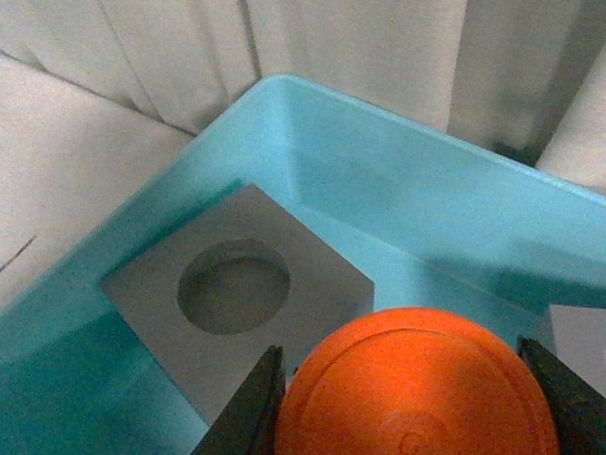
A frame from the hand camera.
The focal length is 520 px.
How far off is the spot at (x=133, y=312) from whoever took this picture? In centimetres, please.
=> I'd estimate 21.5 cm.
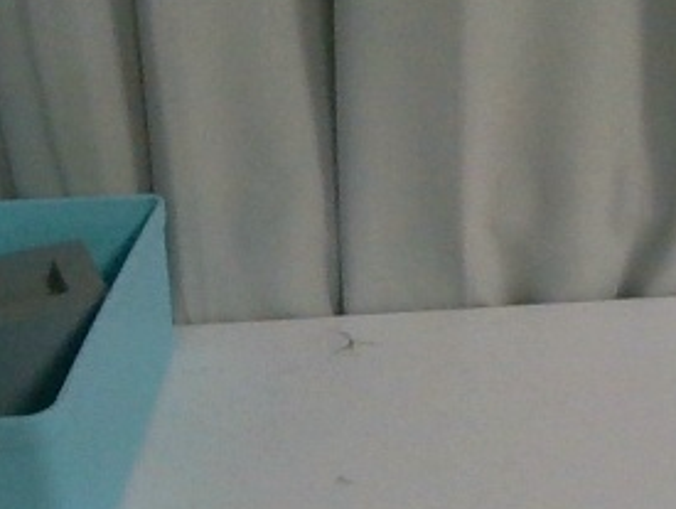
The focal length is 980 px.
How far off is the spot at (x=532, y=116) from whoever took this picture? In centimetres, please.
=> I'd estimate 61.5 cm.
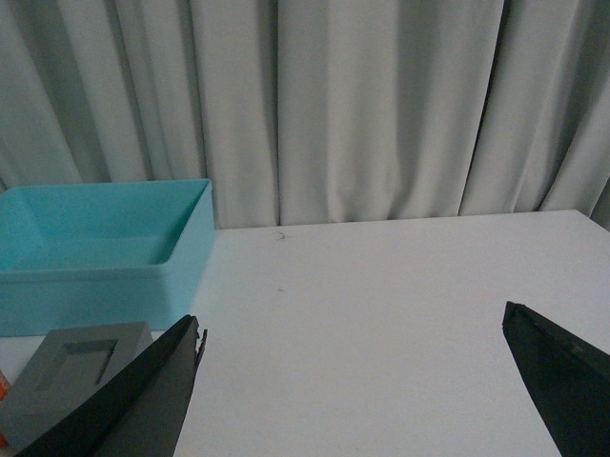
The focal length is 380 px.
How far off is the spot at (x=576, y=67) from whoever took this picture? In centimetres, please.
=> I'd estimate 57.5 cm.
